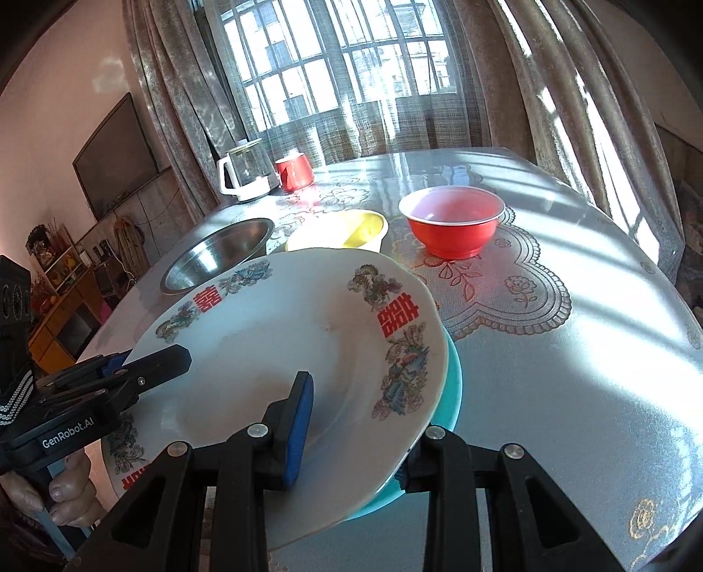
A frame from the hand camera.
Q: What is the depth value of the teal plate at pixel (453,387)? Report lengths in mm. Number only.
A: 153
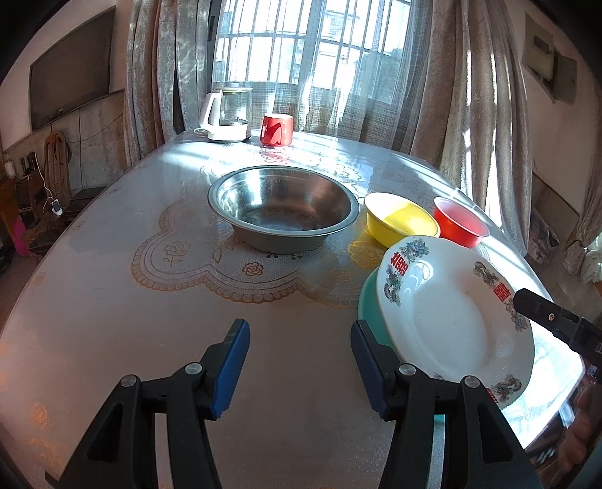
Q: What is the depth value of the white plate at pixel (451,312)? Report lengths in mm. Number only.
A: 197
